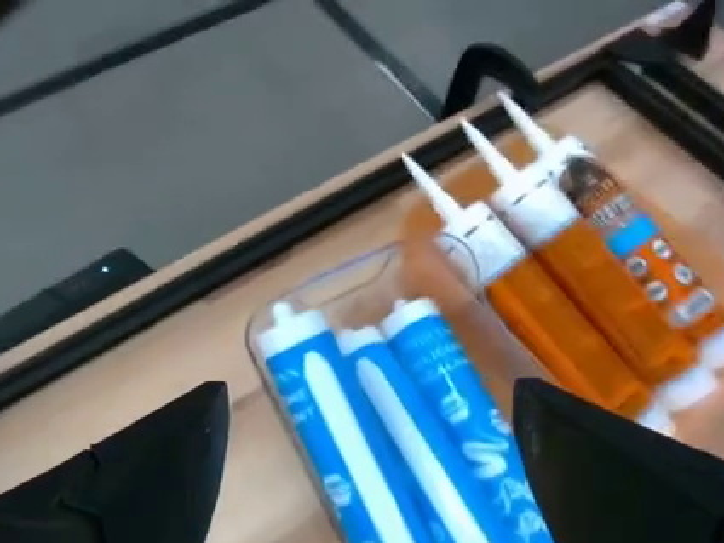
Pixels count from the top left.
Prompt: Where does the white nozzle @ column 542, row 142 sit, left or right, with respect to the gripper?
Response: Right

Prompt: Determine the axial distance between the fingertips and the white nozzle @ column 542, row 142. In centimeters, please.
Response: Approx. 39.3 centimeters

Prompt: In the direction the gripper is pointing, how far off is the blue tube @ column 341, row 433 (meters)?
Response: Approx. 0.193 meters

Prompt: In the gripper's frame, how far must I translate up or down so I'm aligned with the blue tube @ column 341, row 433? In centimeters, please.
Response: Down: 12.8 centimeters

